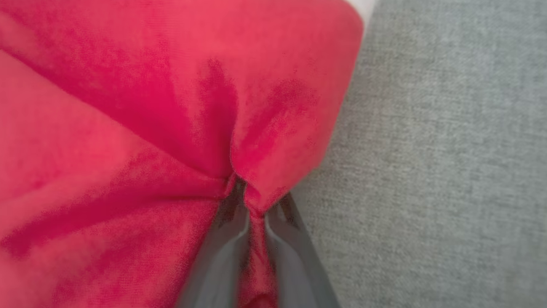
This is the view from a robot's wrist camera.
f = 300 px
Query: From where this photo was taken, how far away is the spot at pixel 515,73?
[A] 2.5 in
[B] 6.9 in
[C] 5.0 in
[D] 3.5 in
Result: [D] 3.5 in
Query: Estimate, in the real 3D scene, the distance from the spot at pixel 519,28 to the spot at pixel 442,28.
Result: 0.9 in.
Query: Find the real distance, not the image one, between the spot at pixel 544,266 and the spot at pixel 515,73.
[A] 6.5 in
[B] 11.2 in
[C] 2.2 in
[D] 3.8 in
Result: [C] 2.2 in
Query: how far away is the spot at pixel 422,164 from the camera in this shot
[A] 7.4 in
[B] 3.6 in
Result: [B] 3.6 in
